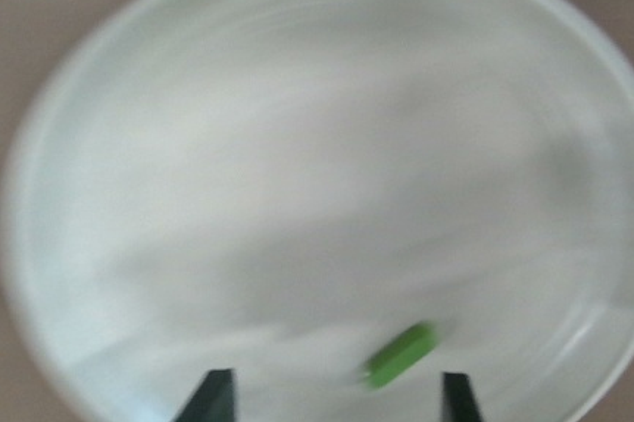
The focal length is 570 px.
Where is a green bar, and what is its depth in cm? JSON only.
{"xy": [402, 355], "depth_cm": 20.6}
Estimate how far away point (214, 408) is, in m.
0.138
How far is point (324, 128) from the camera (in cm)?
17.5
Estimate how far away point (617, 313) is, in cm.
19.2
